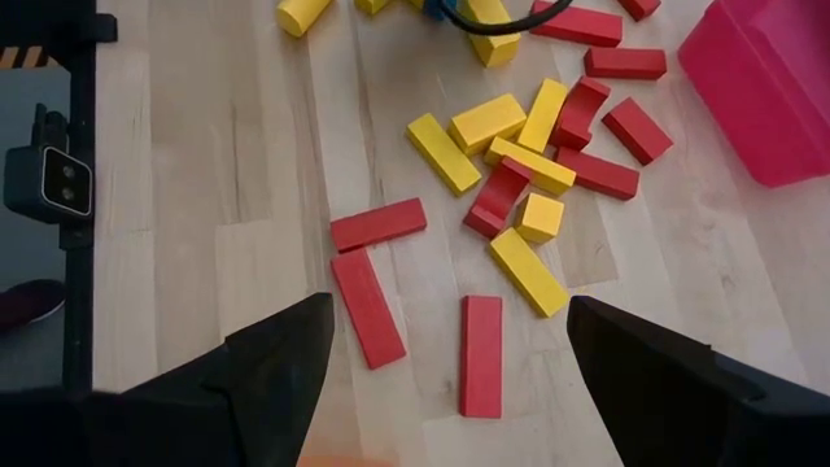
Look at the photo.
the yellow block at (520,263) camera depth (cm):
34
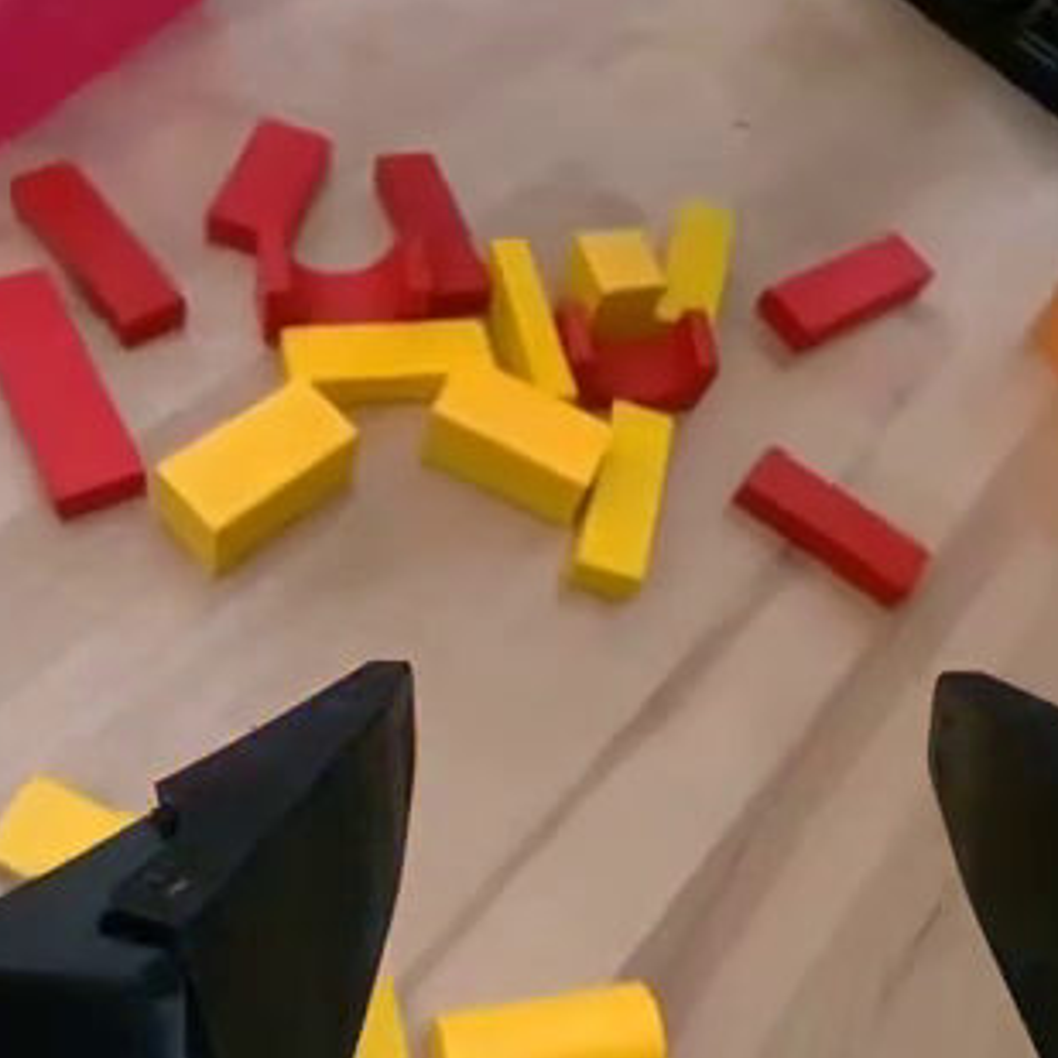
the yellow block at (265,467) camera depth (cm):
35
